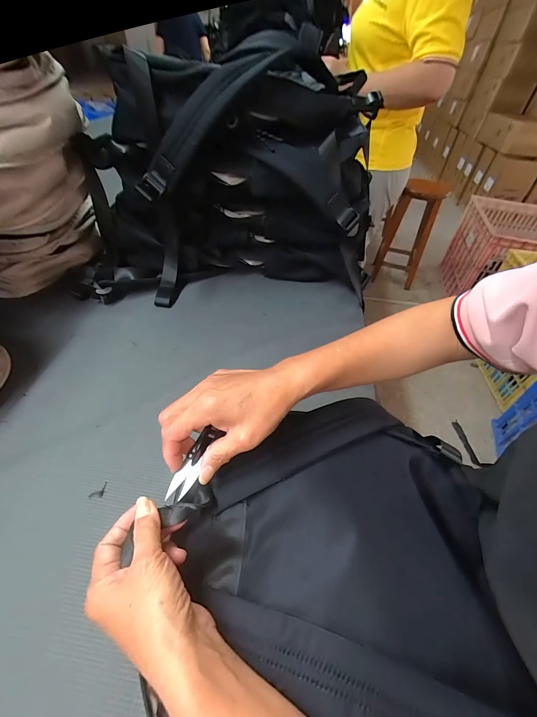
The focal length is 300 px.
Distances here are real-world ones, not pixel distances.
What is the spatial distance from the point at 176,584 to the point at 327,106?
0.621 metres

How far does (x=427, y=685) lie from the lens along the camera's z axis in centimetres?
20.1

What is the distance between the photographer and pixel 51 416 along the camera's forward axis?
0.385 meters

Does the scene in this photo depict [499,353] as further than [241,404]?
Yes

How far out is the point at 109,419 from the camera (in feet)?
1.271

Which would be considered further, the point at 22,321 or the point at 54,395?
the point at 22,321

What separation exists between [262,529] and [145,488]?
0.471 feet

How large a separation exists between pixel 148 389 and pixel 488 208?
7.768ft

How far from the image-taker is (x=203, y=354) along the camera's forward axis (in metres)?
0.477

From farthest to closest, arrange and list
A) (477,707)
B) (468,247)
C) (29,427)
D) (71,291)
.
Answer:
(468,247)
(71,291)
(29,427)
(477,707)

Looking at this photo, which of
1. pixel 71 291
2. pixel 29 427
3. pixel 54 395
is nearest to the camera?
pixel 29 427

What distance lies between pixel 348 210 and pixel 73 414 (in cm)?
47.7

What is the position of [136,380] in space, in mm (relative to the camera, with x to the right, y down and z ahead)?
(-192, 32, 437)

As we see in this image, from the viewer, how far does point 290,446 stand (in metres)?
0.292

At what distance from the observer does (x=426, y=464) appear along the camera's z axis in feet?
1.121

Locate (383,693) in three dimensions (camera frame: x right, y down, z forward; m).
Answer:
(0.074, 0.217, 0.195)

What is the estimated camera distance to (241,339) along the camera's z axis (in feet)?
1.659

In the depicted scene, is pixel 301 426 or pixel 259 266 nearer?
pixel 301 426

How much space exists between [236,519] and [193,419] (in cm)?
10.9

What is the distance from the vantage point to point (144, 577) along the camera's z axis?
0.200 metres

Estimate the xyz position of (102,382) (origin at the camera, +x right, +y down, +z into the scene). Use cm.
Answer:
(-23.7, 3.5, 43.1)

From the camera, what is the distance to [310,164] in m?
0.433

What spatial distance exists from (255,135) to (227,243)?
0.185 meters
